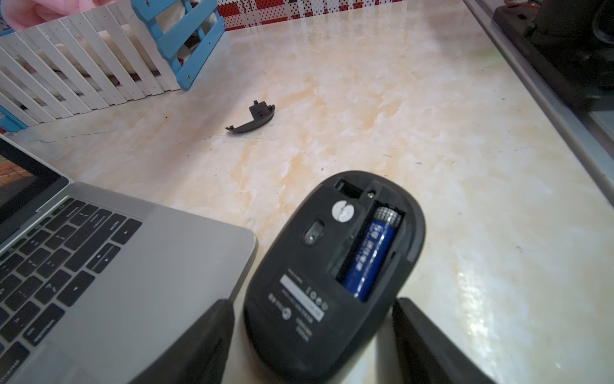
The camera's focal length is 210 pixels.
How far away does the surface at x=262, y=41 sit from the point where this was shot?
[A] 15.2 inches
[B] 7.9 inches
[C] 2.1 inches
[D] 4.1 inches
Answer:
A
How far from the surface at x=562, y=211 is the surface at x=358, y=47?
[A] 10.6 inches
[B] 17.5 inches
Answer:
A
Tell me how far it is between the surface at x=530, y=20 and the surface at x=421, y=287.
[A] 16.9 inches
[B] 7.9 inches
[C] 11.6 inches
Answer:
C
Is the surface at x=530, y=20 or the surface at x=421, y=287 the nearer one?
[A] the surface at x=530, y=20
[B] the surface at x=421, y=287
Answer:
B
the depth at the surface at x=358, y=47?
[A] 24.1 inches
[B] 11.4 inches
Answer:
B
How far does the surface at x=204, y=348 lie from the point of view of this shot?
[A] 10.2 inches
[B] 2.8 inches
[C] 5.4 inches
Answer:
B
